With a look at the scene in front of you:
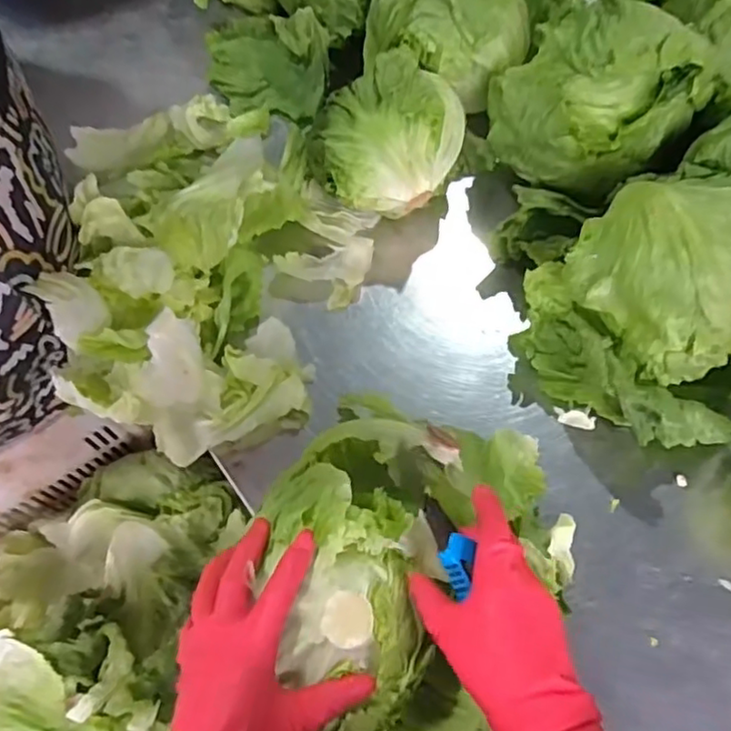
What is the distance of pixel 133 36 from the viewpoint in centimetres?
76.0

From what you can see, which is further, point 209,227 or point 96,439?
point 96,439

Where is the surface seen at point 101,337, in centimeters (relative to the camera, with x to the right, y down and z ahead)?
(-20.5, -2.1, 51.1)

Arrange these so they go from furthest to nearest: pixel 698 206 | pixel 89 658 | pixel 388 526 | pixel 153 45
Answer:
1. pixel 153 45
2. pixel 89 658
3. pixel 698 206
4. pixel 388 526

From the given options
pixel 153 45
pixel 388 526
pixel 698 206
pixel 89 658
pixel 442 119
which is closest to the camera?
pixel 388 526

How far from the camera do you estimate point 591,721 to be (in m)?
0.342

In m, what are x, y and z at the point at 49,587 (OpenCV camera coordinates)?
(-0.351, 0.247, 0.729)

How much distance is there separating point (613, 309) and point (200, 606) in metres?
0.382

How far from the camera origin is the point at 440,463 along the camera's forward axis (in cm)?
50.2

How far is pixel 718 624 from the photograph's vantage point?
1.646 feet

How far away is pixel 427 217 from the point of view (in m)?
0.676

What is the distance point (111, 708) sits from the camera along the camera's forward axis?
61.6 cm

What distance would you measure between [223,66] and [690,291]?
55.2 centimetres

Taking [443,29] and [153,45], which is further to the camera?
[153,45]

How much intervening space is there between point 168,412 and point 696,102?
21.85 inches

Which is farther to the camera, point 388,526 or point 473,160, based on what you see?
point 473,160

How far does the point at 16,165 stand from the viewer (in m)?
0.492

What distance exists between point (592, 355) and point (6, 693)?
0.624 meters

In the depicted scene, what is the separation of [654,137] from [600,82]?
80 millimetres

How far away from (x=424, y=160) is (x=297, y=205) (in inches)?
5.08

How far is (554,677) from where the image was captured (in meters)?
0.344

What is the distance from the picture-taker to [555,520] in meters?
0.532

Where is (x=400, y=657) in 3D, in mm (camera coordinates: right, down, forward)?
(22, 180, 401)
